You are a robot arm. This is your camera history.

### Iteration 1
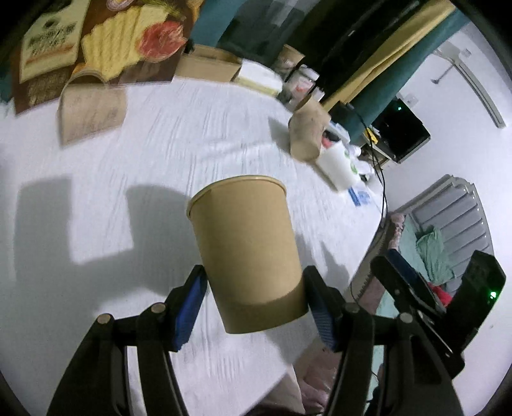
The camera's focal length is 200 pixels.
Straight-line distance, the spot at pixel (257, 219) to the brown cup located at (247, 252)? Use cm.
~1.7 centimeters
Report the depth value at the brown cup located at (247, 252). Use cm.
~9.4 centimeters

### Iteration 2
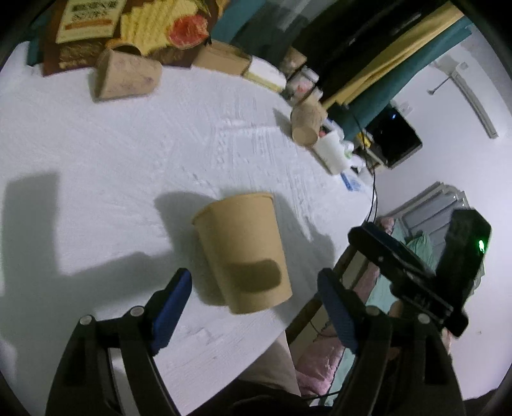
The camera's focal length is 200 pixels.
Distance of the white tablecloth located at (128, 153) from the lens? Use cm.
~17.0 centimeters
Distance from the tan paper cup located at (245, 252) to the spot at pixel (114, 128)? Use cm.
~20.7 centimeters

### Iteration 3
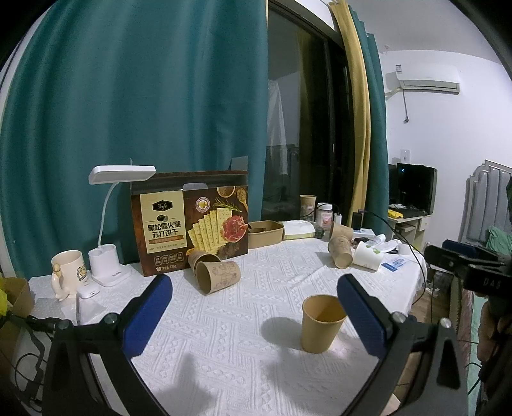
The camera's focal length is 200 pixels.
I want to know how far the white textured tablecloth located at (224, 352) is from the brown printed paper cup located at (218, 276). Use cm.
~17.1 centimeters
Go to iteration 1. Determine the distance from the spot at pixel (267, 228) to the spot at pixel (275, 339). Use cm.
~14.3 centimeters
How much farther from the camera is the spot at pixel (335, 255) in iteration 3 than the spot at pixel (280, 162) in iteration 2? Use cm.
19.8 centimeters
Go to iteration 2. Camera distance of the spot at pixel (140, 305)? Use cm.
~12.1 centimeters
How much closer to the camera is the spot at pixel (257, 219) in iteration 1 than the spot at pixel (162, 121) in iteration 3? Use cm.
38.5 centimeters
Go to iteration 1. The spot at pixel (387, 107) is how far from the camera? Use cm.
~120.3 centimeters
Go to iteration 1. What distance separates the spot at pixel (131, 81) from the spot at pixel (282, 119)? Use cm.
~34.0 centimeters
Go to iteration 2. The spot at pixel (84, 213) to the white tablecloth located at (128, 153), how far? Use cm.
~8.1 centimeters
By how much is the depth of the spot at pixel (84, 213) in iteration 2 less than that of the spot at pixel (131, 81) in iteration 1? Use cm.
12.0 centimeters
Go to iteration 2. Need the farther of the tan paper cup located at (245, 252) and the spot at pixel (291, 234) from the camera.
The spot at pixel (291, 234)
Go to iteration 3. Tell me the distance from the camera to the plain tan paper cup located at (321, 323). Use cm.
~22.3 centimeters
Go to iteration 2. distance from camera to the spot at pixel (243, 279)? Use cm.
~12.9 centimeters
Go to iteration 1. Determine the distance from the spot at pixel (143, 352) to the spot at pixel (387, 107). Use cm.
~192.9 centimeters
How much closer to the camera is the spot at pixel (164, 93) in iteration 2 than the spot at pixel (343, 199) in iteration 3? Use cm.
98.5 centimeters
